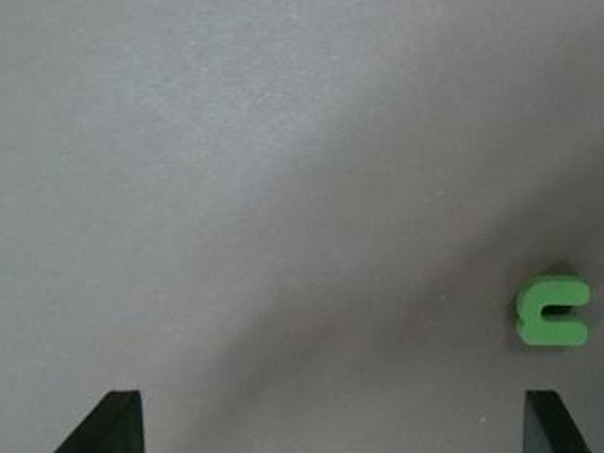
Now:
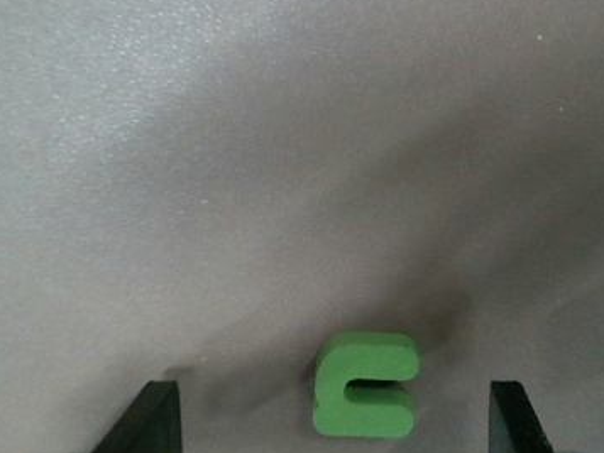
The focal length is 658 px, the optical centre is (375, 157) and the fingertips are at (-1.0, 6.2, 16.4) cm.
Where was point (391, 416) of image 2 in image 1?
[574, 330]
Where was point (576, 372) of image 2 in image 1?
out of view
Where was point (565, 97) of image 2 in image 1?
out of view
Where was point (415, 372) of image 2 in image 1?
[588, 299]
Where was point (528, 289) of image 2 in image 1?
out of view
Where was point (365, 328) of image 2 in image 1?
[549, 270]
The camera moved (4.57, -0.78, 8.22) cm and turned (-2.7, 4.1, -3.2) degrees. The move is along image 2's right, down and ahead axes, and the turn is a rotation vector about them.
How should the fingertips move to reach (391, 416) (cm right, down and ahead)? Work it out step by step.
Same point in image 1: (574, 330)
Lens distortion: small
Corrected for the turn = (574, 330) rotated by (2.7, -4.1, 3.2) degrees = (513, 304)
Parallax in x = 513 - 391 = 122 px
Pixels from centre = 513 - 375 = 138 px
Depth = (focal length * move right - pixels from centre * move ahead) / parallax = (658 * 4.57 - 138 * 8.22) / 122 = (3007.06 - 1134.36) / 122 = 1872.7 / 122 = 15.3 cm
Right of the camera = (x - centre x) * depth / focal length = (391 - 375) * 15.3 / 658 = 0.4 cm
Down from the camera = (y - centre y) * depth / focal length = (416 - 157) * 15.3 / 658 = 6.0 cm
Offset = (right, down, depth) - fingertips = (0.4, 6.0, 15.3) - (-1.0, 6.2, 16.4) = (1.4, -0.2, -1.1) cm
Would closing now pinch that exact spot? yes
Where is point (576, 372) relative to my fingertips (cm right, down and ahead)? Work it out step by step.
Same point in image 1: out of view, so can't triangulate
Depth by eye ~ 16.3 cm
Right of the camera = (x - centre x) * depth / focal length = (576 - 375) * 16.3 / 658 = 5.0 cm
Down from the camera = (y - centre y) * depth / focal length = (372 - 157) * 16.3 / 658 = 5.3 cm
Offset = (right, down, depth) - fingertips = (5.0, 5.3, 16.3) - (-1.0, 6.2, 16.4) = (6.0, -0.9, -0.1) cm
Would closing now pinch that exact spot? no
